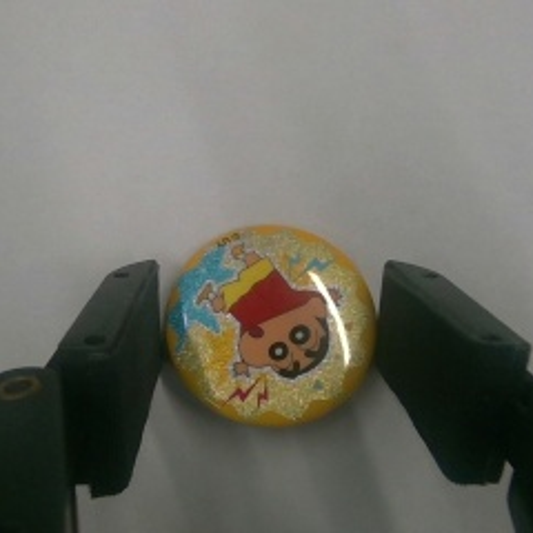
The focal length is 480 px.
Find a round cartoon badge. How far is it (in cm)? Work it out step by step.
Position in the image: (269, 303)
Edge pixels: (270, 227), (270, 425)
Apparent size = 425 - 227 = 198 px
Physical size ~ 4.1 cm
Depth = focal length * physical size / apparent size = 480 * 4.1 / 198 = 9.9 cm
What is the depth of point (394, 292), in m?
0.084
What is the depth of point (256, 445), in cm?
10.3
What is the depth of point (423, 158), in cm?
11.7
